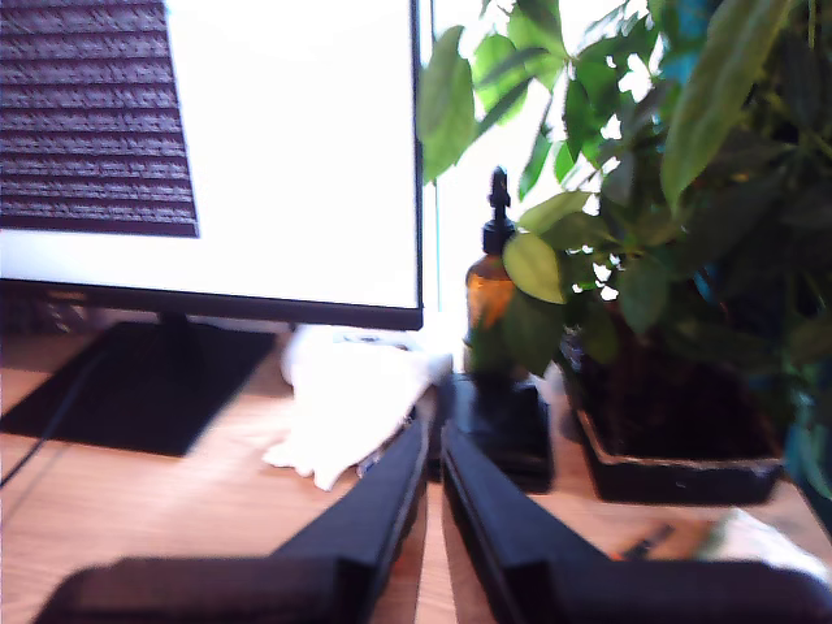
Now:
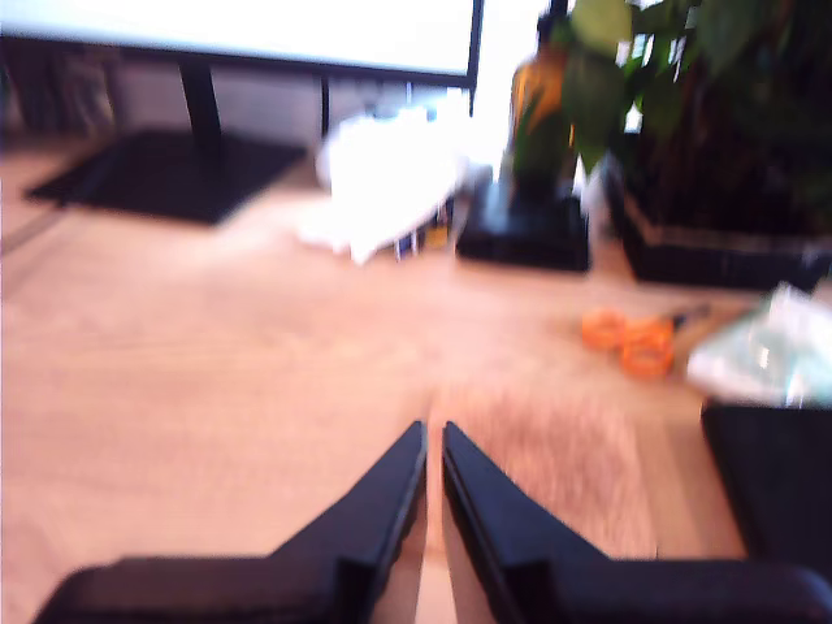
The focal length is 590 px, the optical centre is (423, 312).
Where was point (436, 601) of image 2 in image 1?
out of view
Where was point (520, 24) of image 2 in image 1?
[469, 235]
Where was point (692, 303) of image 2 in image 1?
[652, 526]
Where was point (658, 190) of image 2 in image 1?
[609, 403]
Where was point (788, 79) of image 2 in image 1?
[713, 321]
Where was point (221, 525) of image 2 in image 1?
out of view
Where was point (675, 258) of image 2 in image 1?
[631, 473]
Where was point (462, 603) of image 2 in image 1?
on the gripper
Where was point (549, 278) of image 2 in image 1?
hidden
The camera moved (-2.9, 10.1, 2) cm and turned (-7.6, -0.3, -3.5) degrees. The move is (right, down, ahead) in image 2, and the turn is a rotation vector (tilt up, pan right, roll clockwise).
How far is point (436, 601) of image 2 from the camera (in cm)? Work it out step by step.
Match in image 1: out of view, so can't triangulate
Depth by eye ≈ 22.4 cm
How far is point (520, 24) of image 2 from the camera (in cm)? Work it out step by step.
Match in image 1: (469, 235)
Lens distortion: small
Corrected for the turn = (469, 235) rotated by (7.6, 0.3, 3.5) degrees = (481, 157)
Parallax in y = 157 - 24 = 133 px
Pixels from centre = 157 - 312 = -155 px
Depth = (focal length × move down - pixels from centre × move ahead) / parallax = (590 × 10.1 - (-155) × 2) / 133 = (5959 - (-310)) / 133 = 6269 / 133 = 47.1 cm
